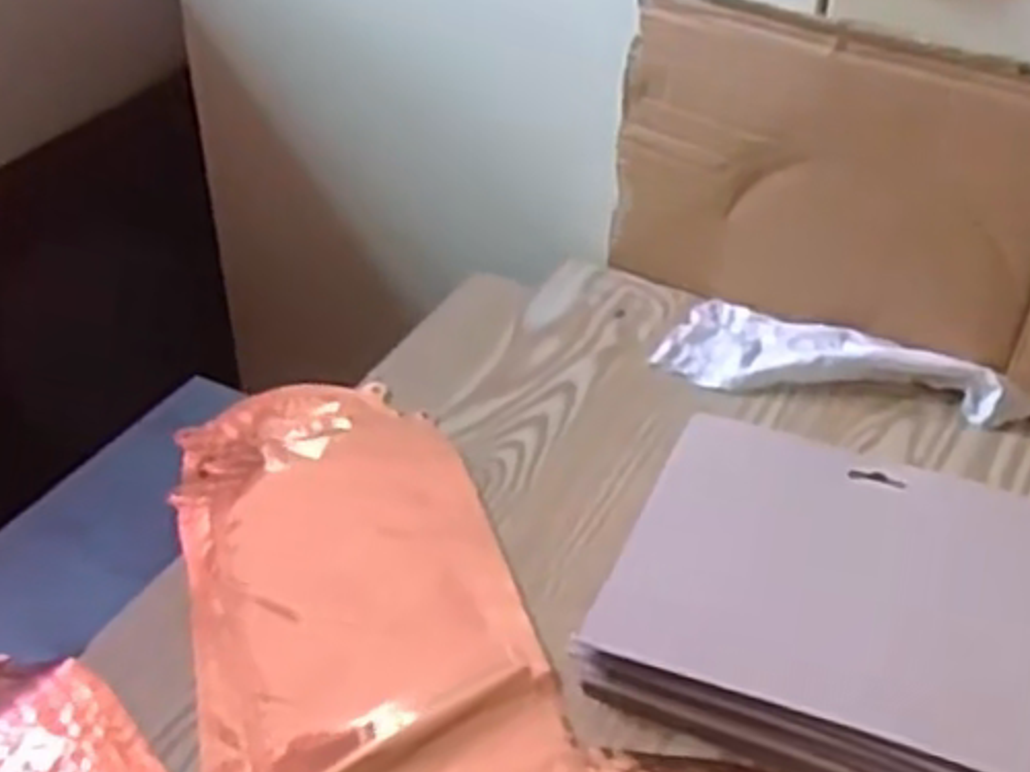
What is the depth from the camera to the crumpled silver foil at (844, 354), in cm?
74.5
